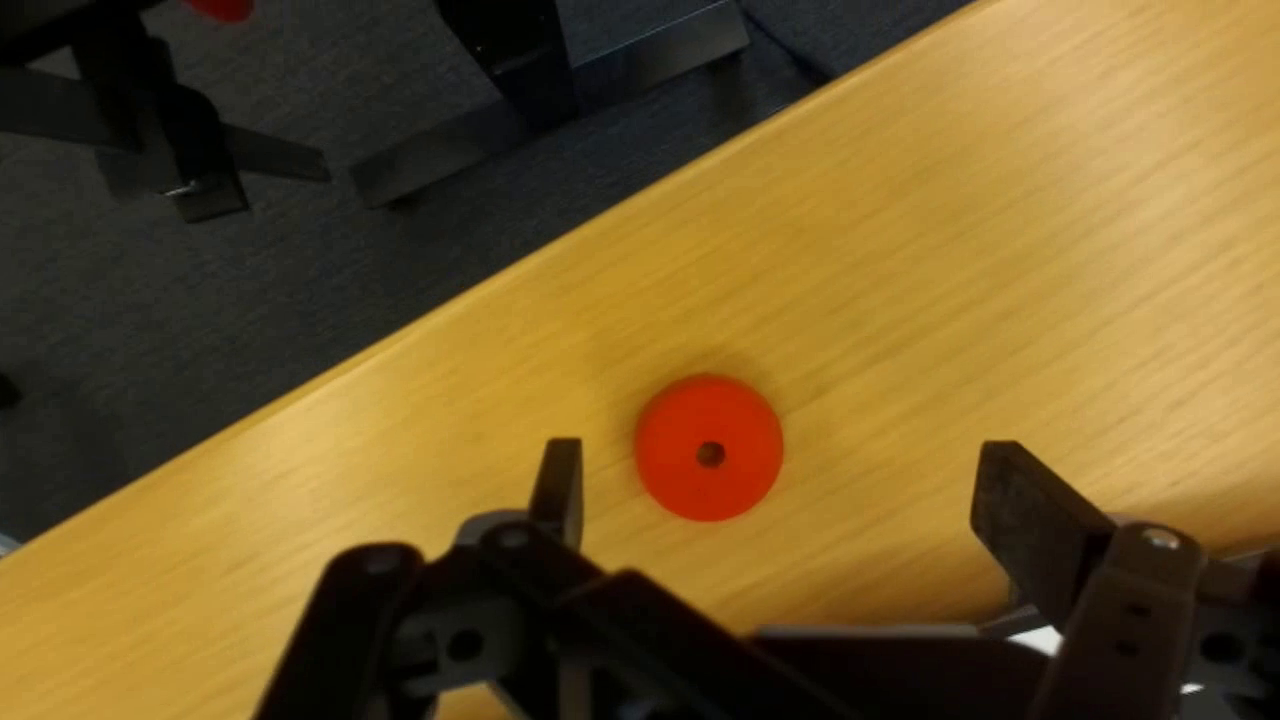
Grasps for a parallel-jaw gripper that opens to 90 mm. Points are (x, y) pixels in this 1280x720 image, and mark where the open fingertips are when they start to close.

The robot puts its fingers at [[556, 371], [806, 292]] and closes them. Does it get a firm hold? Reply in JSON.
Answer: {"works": false, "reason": "misses"}

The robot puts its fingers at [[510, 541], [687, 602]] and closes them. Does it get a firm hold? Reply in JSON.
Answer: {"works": false, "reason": "misses"}

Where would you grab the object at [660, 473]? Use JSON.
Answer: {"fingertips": [[600, 490], [812, 394]]}

